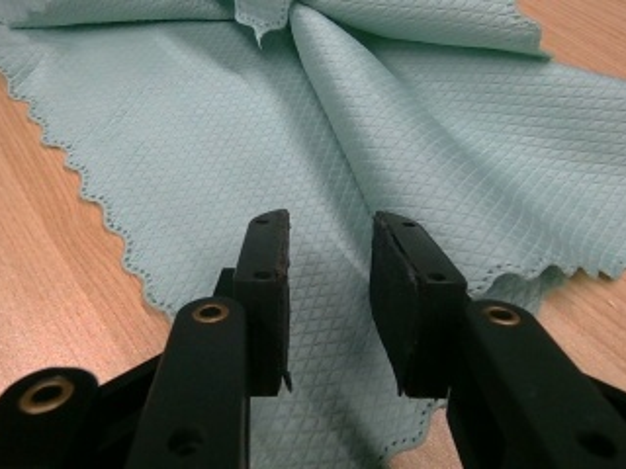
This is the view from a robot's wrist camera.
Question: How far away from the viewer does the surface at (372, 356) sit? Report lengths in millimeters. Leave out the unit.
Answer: 92

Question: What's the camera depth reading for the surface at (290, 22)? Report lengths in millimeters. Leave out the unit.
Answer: 157

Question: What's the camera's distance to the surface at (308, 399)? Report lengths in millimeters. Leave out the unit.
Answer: 91

